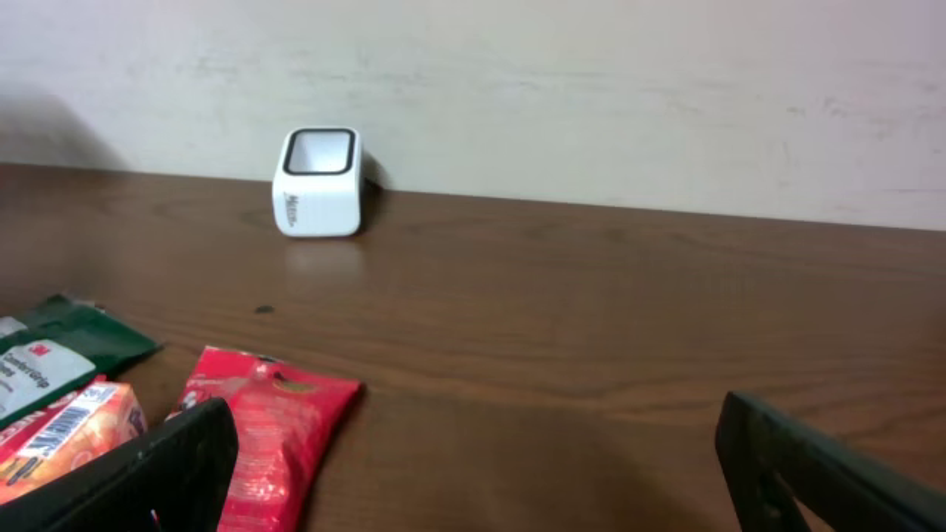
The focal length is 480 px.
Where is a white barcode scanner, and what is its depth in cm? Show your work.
Location: (317, 182)
Opposite edges: (274, 181), (361, 181)
Apparent size = 361 - 274 = 87 px
True size: about 8.6 cm
Depth = focal length * true size / apparent size = 480 * 8.6 / 87 = 47.4 cm
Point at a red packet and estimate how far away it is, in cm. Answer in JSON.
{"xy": [287, 401], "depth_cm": 27.1}
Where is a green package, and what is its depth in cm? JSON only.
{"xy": [67, 345], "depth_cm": 33.2}
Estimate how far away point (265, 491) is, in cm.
22.8
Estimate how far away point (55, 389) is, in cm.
29.6
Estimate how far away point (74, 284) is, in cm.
42.3
